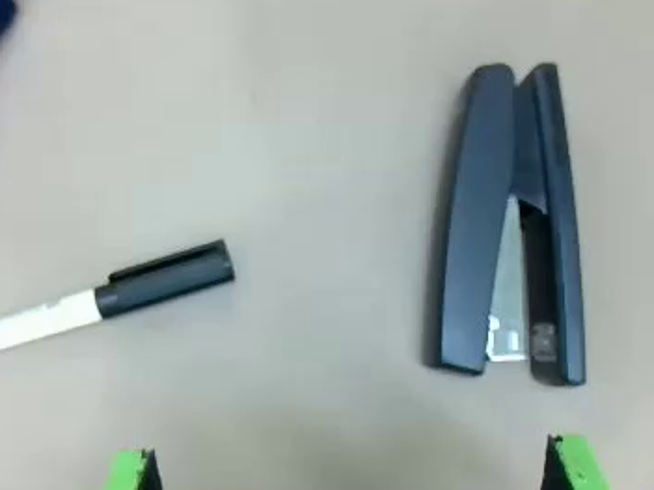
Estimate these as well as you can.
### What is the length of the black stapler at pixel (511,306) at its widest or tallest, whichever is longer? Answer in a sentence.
A ruler laid along the black stapler at pixel (511,306) would read about 10.7 centimeters.

